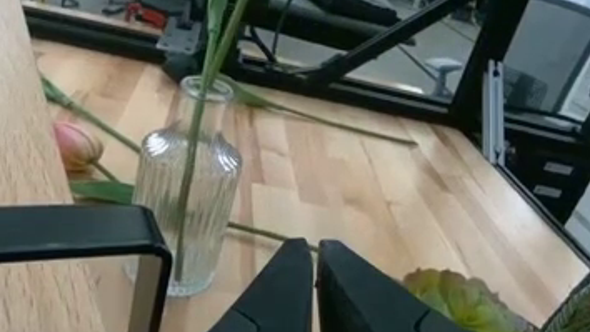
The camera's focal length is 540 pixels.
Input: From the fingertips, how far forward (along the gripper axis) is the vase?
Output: 8.7 inches
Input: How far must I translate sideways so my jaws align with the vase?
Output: 2.9 inches left
